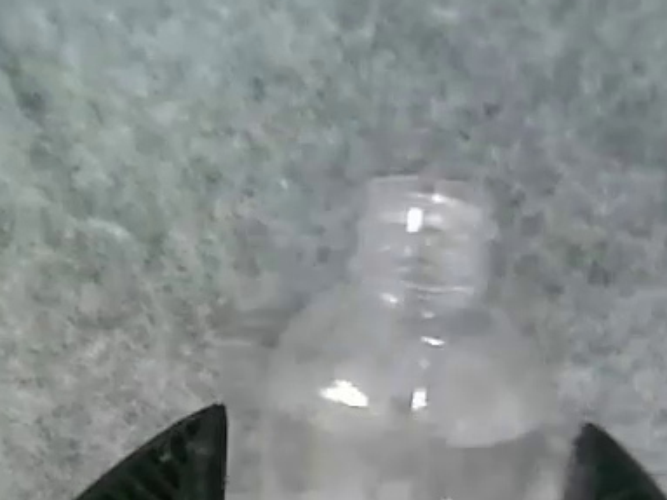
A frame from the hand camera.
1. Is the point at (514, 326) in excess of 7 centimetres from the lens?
Yes
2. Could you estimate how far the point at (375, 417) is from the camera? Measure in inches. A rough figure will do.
5 inches
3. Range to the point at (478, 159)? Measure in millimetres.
131 millimetres
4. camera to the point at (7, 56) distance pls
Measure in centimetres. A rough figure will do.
12 centimetres
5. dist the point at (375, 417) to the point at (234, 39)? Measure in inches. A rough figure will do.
3 inches
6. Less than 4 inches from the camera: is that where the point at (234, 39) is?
No
